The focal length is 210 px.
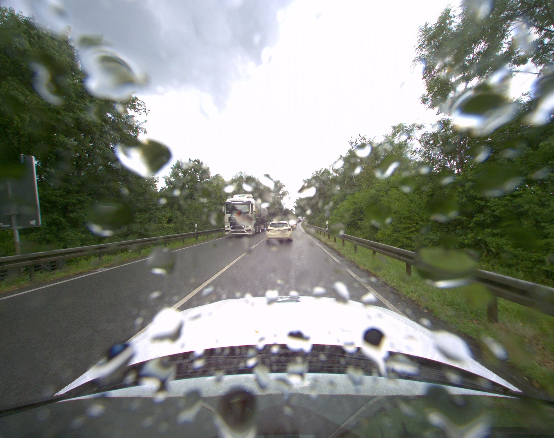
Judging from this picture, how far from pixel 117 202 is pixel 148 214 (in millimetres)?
2599

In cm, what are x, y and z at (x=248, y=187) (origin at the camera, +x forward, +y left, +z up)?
(4882, 761, 697)

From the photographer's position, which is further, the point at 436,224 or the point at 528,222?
the point at 436,224

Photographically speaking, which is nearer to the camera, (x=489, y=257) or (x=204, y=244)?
(x=489, y=257)

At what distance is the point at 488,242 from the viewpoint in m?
5.78

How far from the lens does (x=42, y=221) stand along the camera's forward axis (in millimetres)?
5992

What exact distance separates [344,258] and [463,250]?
3722 millimetres

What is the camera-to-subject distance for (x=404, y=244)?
9.91m

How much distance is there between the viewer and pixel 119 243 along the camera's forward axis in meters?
10.2

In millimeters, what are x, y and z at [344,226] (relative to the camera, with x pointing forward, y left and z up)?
(19187, -5876, -768)

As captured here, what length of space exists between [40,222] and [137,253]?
3894 millimetres

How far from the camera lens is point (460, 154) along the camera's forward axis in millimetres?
8343

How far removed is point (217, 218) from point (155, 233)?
45.3 ft

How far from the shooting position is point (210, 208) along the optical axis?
90.2 feet

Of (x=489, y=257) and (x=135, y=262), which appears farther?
(x=135, y=262)

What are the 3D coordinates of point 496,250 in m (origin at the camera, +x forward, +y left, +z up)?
(5.77, -6.00, -0.90)

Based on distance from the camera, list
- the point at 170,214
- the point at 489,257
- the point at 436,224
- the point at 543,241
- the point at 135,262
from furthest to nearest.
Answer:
the point at 170,214
the point at 436,224
the point at 135,262
the point at 489,257
the point at 543,241

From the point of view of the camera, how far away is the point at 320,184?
4310 centimetres

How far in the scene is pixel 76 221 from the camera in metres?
11.0

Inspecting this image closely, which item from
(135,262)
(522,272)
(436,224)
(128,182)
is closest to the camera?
(522,272)

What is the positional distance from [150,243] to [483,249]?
43.2ft

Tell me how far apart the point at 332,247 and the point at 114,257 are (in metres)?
10.3

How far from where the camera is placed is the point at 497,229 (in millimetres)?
5837
